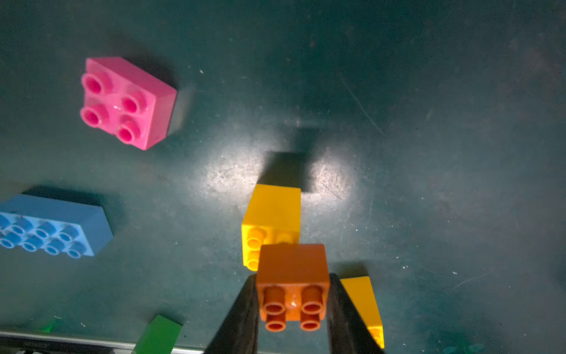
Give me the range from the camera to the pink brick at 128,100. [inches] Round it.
4
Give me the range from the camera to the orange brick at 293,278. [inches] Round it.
3
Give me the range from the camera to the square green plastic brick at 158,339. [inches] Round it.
9
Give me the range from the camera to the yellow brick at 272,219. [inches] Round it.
4
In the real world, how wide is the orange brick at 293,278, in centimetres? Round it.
3
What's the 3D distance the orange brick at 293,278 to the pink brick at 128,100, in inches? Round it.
4
